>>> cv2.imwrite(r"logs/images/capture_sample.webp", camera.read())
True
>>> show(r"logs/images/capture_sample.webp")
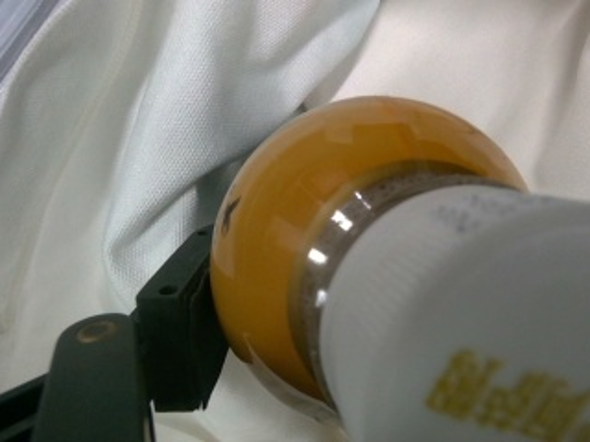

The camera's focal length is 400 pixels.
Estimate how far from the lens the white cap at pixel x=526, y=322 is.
About 4.3 centimetres.
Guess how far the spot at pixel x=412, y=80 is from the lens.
Somewhere near 18.5 centimetres.
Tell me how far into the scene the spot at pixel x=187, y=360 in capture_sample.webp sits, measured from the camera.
Approximately 8.4 centimetres.
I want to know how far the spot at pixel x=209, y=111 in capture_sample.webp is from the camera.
Estimated at 10.9 centimetres.
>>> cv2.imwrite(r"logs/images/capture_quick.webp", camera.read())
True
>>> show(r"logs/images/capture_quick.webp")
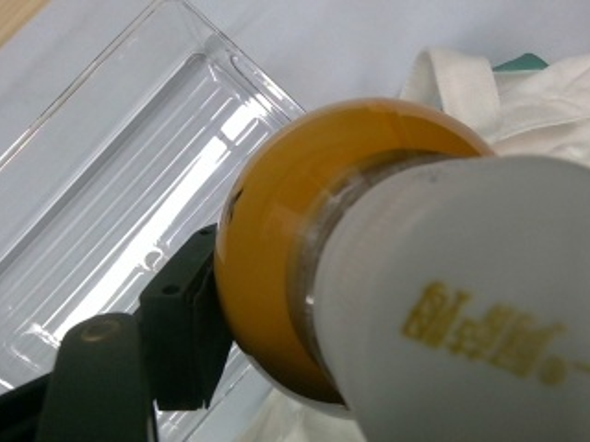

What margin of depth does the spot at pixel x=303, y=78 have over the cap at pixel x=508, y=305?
The spot at pixel x=303, y=78 is 23.1 centimetres farther back.
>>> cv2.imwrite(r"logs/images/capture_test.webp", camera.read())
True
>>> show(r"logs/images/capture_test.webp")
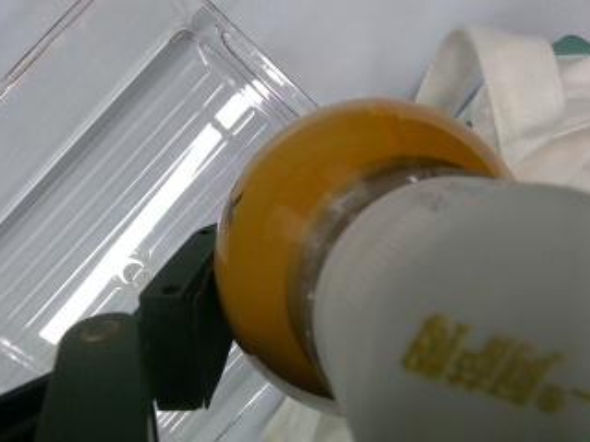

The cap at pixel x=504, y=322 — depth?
The depth is 4.4 centimetres.
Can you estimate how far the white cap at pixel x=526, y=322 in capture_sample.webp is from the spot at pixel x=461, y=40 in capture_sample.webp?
Close to 18.1 centimetres.
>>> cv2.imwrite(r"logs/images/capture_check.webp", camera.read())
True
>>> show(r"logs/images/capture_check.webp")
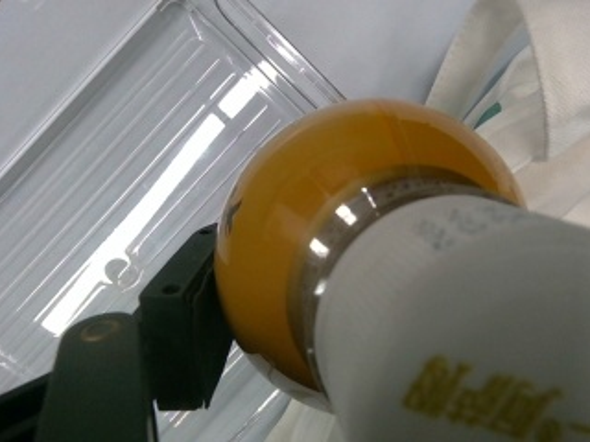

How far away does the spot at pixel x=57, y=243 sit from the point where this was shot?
The camera is 21.3 centimetres from the spot at pixel x=57, y=243.
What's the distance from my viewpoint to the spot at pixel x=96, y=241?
Roughly 21.4 centimetres.
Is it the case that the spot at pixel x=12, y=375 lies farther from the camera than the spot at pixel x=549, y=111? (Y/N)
Y.
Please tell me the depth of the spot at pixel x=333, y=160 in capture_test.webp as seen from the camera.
Estimated at 8.0 centimetres.
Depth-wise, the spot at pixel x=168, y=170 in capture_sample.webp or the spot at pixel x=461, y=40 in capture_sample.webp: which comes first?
Should be the spot at pixel x=168, y=170 in capture_sample.webp.
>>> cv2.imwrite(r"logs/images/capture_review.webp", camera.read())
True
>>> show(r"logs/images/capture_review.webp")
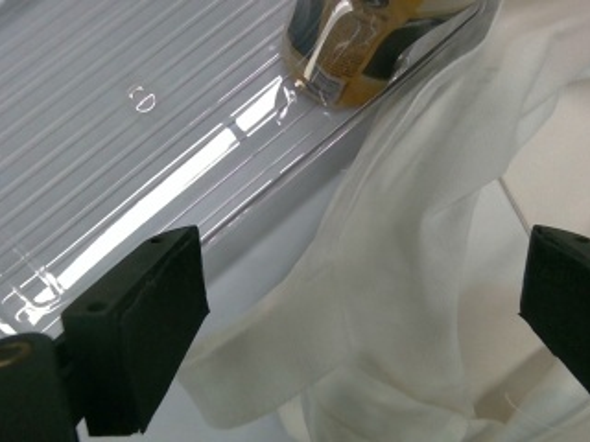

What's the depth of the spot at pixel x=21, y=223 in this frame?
Estimated at 20.9 centimetres.
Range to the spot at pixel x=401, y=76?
The spot at pixel x=401, y=76 sits about 20.3 centimetres away.
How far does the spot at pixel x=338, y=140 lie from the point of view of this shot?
Estimated at 22.0 centimetres.
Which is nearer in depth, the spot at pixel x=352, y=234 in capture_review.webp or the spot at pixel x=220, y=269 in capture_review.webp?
The spot at pixel x=352, y=234 in capture_review.webp is closest.
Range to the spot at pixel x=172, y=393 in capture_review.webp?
It's about 22.3 centimetres away.
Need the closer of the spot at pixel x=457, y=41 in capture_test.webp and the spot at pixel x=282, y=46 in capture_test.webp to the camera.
The spot at pixel x=457, y=41 in capture_test.webp, I think.
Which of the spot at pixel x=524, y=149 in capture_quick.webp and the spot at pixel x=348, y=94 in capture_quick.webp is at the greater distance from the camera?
The spot at pixel x=348, y=94 in capture_quick.webp is the farther one.
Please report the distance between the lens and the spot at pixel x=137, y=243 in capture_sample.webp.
About 11.3 centimetres.
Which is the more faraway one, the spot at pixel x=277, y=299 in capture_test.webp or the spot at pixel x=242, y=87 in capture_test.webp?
The spot at pixel x=242, y=87 in capture_test.webp is farther.
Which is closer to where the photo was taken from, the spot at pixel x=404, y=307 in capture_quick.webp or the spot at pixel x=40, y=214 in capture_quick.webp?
It looks like the spot at pixel x=404, y=307 in capture_quick.webp is nearer.
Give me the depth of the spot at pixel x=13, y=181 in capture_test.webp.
I'd estimate 22.9 centimetres.
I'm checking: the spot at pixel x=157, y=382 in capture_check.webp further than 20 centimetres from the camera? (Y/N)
N.
